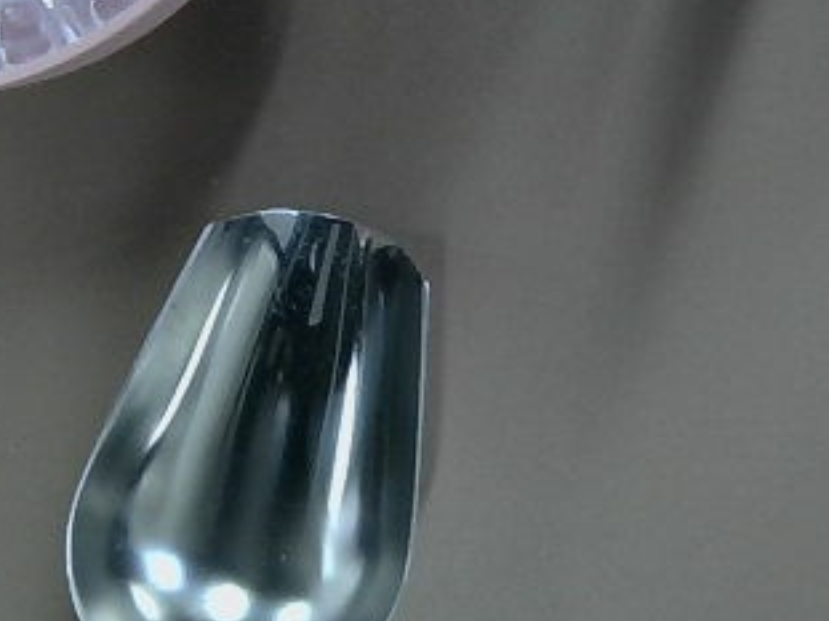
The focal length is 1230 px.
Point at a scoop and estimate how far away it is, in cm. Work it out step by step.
Location: (259, 497)
Endpoints: (68, 555), (393, 611)
Size in the image = sqrt((393 - 68)**2 + (611 - 555)**2) = 330 px
True size ~ 9.5 cm
Distance from the camera = focal length * true size / size in the image = 1230 * 9.5 / 330 = 35.4 cm
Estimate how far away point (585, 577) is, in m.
0.39
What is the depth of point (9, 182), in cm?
39.2
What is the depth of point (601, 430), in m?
0.39
